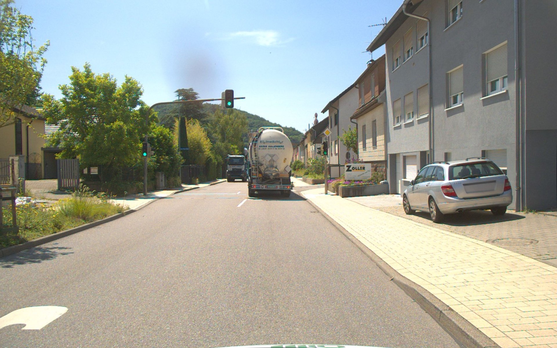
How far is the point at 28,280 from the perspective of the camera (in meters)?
6.48

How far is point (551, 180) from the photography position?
11600 millimetres

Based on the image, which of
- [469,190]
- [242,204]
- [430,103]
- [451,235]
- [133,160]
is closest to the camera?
[451,235]

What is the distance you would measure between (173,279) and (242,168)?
56.3 metres

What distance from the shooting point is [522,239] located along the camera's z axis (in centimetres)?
818

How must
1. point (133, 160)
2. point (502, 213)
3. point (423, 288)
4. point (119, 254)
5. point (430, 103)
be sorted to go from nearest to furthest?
point (423, 288), point (119, 254), point (502, 213), point (430, 103), point (133, 160)

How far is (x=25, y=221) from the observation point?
1066 centimetres

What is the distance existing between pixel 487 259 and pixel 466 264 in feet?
1.24

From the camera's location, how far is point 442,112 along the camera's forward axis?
687 inches

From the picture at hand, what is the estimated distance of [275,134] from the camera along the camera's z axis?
2590 cm

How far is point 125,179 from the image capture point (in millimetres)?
30875

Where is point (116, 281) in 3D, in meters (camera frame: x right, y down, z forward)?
(-2.30, 1.45, 6.46)

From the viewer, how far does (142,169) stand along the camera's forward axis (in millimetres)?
31289

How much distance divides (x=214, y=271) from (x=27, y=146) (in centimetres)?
3555

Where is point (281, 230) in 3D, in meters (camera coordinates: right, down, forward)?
(-0.03, 1.46, 11.97)

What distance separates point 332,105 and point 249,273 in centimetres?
4334

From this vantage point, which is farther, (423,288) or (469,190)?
(469,190)

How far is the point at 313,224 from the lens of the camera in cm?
1368

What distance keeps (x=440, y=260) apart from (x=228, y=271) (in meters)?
3.31

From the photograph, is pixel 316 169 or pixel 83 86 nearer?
pixel 83 86

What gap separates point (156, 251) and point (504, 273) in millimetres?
5911

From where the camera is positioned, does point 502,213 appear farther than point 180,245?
Yes

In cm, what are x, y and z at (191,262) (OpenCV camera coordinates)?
(-154, 147, 793)
